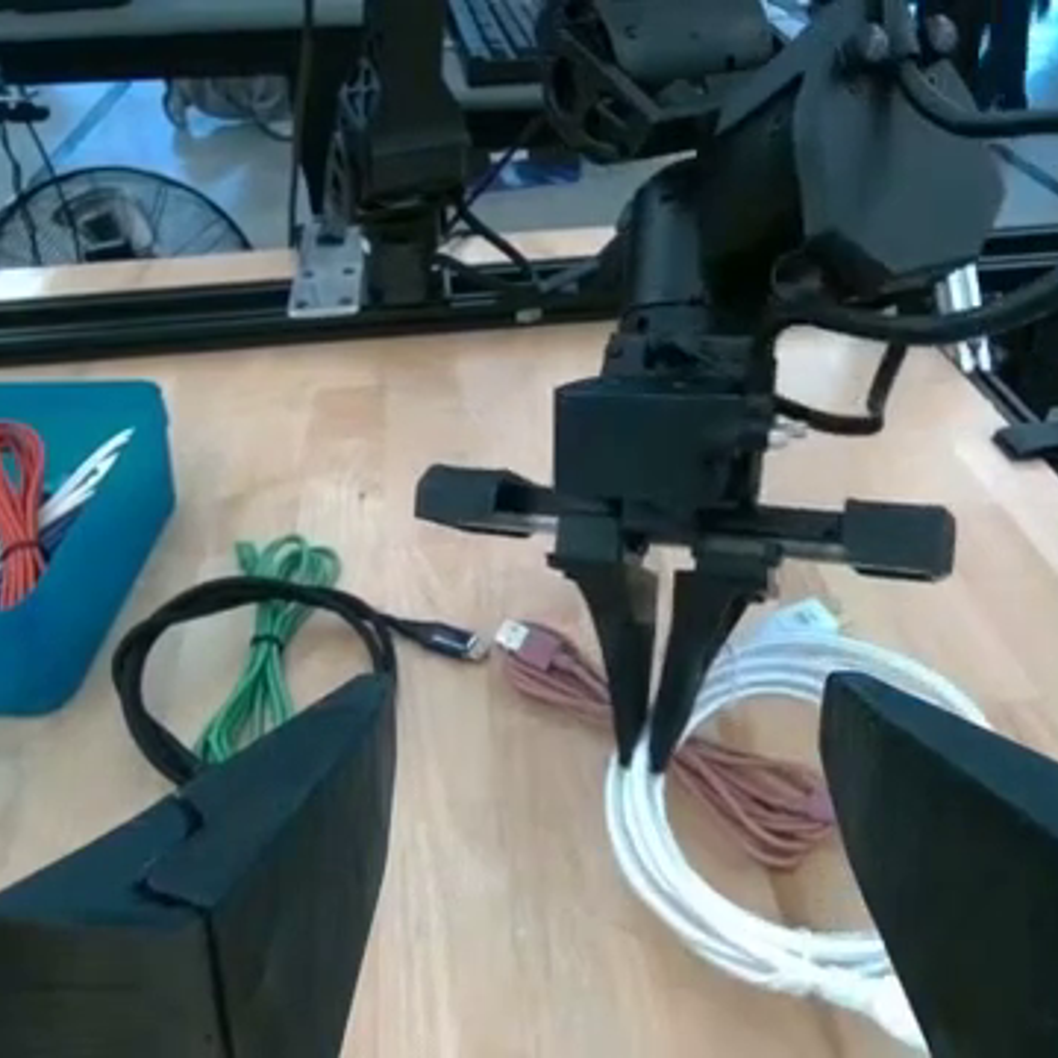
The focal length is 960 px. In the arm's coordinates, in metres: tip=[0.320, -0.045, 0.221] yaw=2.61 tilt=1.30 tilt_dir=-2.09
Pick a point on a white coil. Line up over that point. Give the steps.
White coil: at (747, 865)
Where the gripper would land: below the picture
Gap right in the picture ~ 0.065 m
Gap up in the picture ~ 0.131 m
Picture right, in the arm's axes = (cos(yaw), sin(yaw)) = (cos(2.61), sin(2.61)) = (-0.862, 0.507)
Picture up, in the arm's axes = (-sin(yaw), cos(yaw)) = (-0.507, -0.862)
Move = gap right * picture right + gap up * picture up = 0.065 * (-0.862, 0.507) + 0.131 * (-0.507, -0.862) = (-0.122, -0.080) m
Goal = tip + move = (0.320, -0.045) + (-0.122, -0.080) = (0.198, -0.125) m
Distance to move = sqrt((-0.122)**2 + (-0.080)**2) = 0.146 m
Lined up already (within 0.02 m)? 0.146 >= 0.02, so no
